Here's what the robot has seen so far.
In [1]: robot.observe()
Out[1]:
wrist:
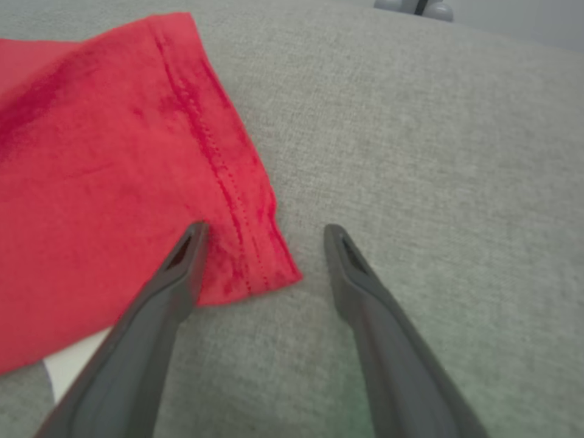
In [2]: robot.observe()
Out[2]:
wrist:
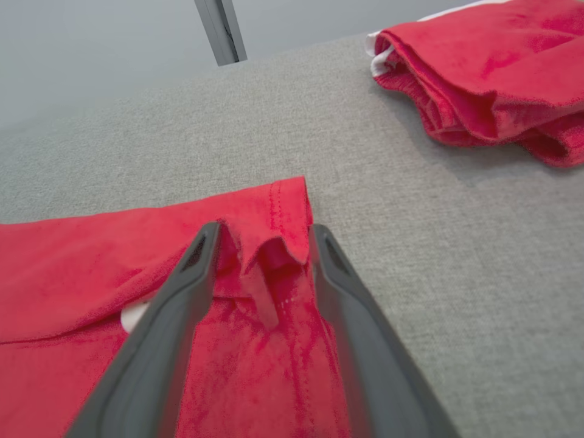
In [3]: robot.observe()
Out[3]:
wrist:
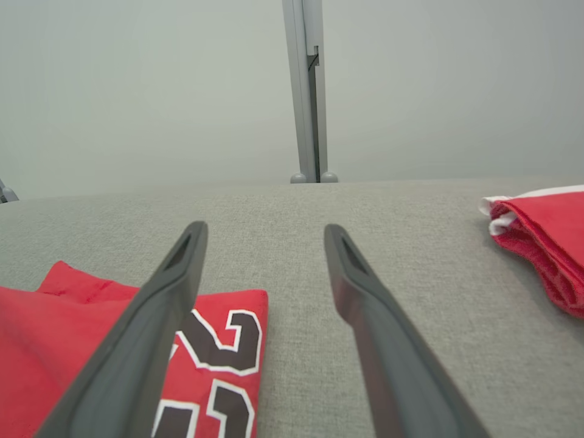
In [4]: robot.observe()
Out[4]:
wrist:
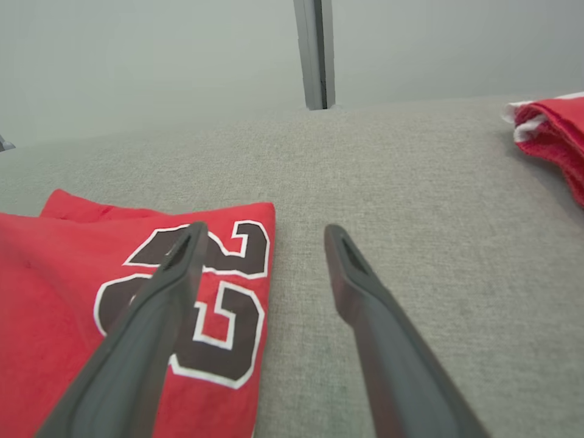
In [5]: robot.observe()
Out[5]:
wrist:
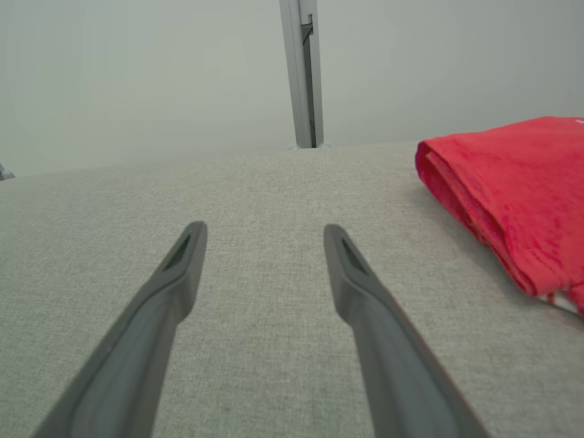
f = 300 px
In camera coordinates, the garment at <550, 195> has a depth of 18.8 centimetres.
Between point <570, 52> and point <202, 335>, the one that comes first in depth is point <202, 335>.
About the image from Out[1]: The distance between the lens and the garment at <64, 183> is 10.2 centimetres.
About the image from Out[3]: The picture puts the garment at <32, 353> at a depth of 15.6 centimetres.
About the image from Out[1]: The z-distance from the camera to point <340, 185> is 11.4 centimetres.
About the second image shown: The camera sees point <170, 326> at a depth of 6.7 centimetres.
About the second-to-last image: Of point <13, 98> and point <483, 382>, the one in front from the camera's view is point <483, 382>.
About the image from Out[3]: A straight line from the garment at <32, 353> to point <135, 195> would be 30.1 centimetres long.
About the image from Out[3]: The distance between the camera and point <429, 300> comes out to 21.2 centimetres.
